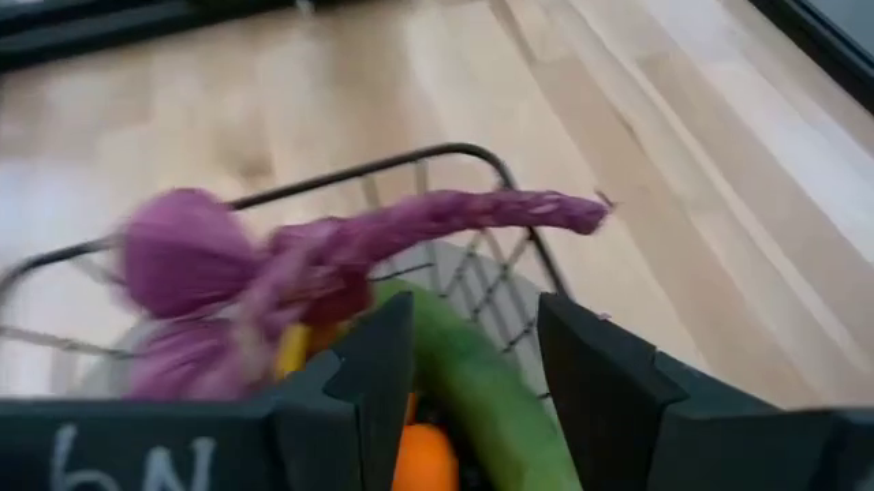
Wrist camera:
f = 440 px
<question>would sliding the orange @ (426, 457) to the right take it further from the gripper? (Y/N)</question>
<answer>N</answer>
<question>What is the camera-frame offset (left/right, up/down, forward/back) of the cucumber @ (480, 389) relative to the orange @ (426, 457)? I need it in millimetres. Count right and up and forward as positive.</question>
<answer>(+23, +17, +27)</answer>
